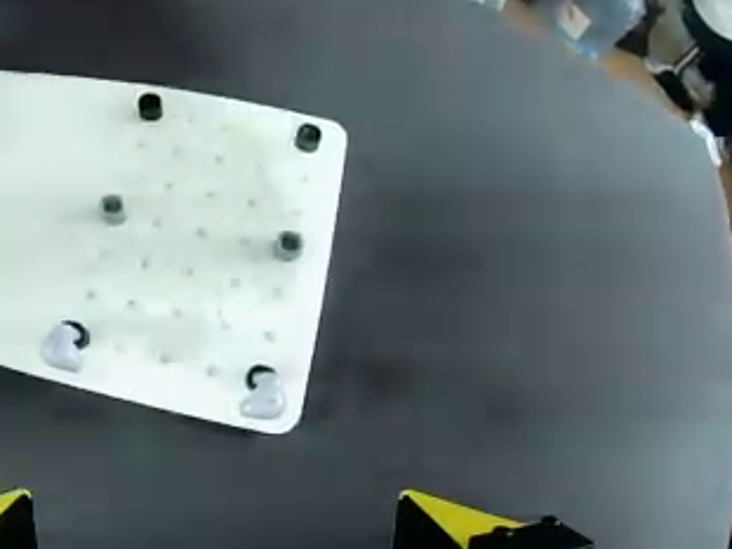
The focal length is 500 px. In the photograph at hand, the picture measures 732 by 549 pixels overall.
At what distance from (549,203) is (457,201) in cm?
7.0

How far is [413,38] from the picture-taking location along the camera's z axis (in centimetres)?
31.3

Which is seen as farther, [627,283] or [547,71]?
[547,71]

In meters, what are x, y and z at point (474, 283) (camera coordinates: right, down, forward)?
(0.057, 0.004, 0.259)

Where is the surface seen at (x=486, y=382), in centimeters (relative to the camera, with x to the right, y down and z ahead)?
(6.2, 5.2, 24.3)

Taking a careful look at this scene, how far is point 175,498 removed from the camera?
0.18 m

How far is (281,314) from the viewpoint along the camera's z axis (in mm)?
214

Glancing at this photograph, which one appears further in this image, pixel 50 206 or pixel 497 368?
pixel 497 368

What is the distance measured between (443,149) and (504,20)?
17.1 centimetres

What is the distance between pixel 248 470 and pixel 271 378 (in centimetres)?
4.8

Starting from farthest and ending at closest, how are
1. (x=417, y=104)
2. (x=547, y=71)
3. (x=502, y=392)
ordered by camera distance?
(x=547, y=71) > (x=417, y=104) > (x=502, y=392)

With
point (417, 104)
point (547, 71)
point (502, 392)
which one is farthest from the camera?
point (547, 71)

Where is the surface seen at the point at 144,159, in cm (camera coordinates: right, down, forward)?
(-10.3, -5.8, 21.9)

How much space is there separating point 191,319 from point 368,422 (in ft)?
0.30

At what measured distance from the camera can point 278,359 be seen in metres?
0.21

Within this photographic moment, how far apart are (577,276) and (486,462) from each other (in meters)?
0.13

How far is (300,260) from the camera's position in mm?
225

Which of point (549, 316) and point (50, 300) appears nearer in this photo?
point (50, 300)

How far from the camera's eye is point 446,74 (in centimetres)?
30.8

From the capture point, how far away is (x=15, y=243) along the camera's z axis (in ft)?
0.61

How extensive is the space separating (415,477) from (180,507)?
0.11 m

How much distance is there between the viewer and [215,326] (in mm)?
204

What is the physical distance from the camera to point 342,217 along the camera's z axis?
247 mm
